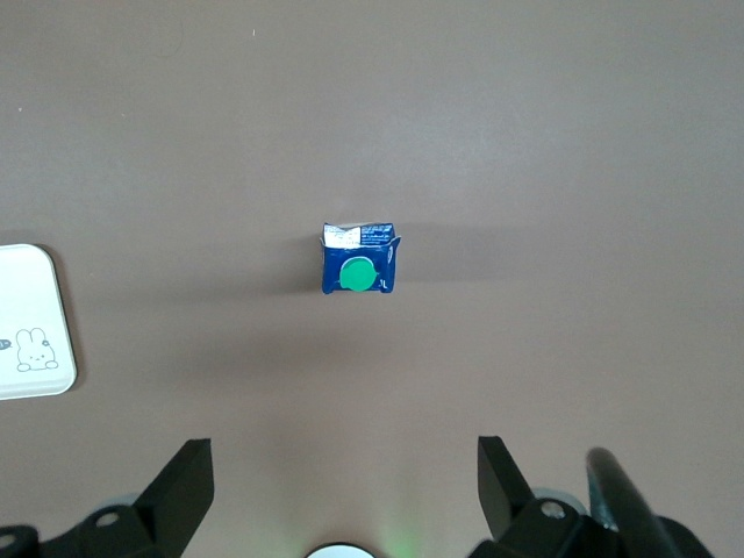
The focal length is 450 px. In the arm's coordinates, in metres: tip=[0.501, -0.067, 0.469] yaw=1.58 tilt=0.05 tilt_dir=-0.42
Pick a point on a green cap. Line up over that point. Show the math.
Green cap: pixel (357, 276)
Going straight down, the gripper lands at: (370, 269)
Gap right in the image: about -0.008 m
Gap up in the image: about 0.022 m
Image right, in the arm's axes = (cos(yaw), sin(yaw)) = (cos(1.58), sin(1.58)) = (-0.009, 1.000)
Image up, in the arm's axes = (-sin(yaw), cos(yaw)) = (-1.000, -0.009)
Move = gap right * image right + gap up * image up = -0.008 * (-0.009, 1.000) + 0.022 * (-1.000, -0.009) = (-0.022, -0.008) m
New position = tip + move = (0.501, -0.067) + (-0.022, -0.008) = (0.479, -0.075) m
Distance to move = sqrt((-0.022)^2 + (-0.008)^2) = 0.023 m
Lined up before the move (within 0.02 m)? 0.023 >= 0.02, so no
